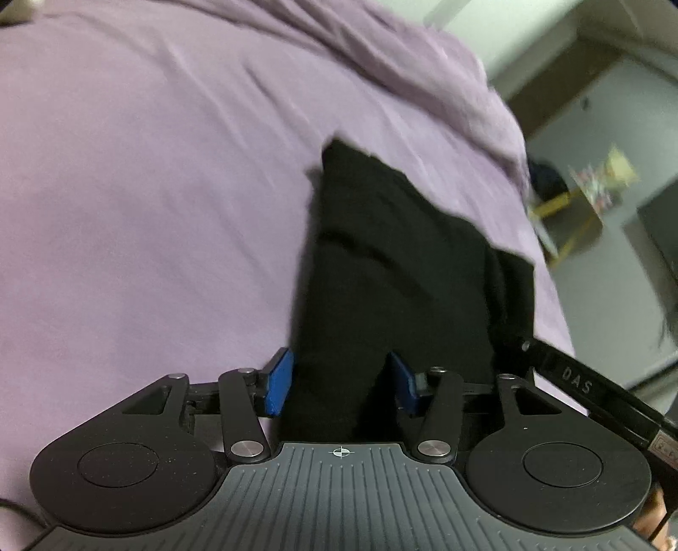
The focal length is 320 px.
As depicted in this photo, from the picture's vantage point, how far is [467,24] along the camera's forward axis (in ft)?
4.149

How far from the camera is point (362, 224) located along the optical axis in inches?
7.71

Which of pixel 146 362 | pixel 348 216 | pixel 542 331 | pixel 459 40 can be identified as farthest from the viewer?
pixel 459 40

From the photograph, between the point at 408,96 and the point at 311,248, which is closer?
the point at 311,248

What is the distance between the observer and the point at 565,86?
6.750 feet

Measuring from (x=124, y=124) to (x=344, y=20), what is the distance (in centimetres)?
51.1

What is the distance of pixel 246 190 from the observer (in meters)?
0.212

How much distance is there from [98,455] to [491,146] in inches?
34.48

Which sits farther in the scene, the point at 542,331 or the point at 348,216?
the point at 542,331

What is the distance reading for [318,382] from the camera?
0.449 feet

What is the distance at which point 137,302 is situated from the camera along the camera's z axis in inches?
5.23

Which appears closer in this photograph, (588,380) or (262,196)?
(588,380)

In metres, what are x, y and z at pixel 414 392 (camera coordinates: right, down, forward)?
(0.025, 0.038, 0.101)

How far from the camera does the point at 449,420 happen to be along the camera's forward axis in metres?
0.071

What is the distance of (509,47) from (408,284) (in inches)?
80.36

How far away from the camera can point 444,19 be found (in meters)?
1.270

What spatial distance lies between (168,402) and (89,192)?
14.9cm

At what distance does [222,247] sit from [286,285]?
45 millimetres

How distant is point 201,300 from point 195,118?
0.547 ft

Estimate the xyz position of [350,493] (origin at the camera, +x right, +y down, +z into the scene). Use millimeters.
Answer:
(2, 39, 49)

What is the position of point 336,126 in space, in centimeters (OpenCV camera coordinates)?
(-0.4, -17.7, 33.7)

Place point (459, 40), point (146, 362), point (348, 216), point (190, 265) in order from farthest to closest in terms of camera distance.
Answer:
point (459, 40) → point (348, 216) → point (190, 265) → point (146, 362)

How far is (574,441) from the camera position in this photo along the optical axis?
0.169ft
